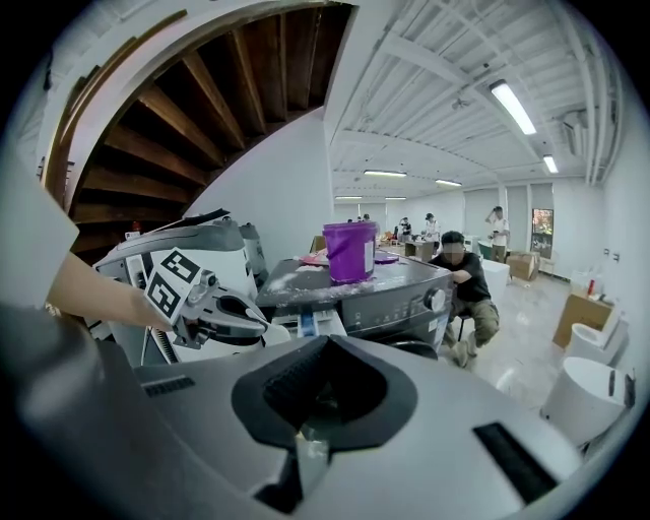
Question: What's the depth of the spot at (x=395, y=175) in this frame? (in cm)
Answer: 342.9

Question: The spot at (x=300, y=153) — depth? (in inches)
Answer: 59.9

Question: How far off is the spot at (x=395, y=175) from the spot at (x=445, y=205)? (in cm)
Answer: 296.4

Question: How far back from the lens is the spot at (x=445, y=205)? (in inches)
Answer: 186.4

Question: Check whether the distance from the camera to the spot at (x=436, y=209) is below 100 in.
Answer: No

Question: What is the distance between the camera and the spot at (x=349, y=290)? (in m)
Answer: 0.367

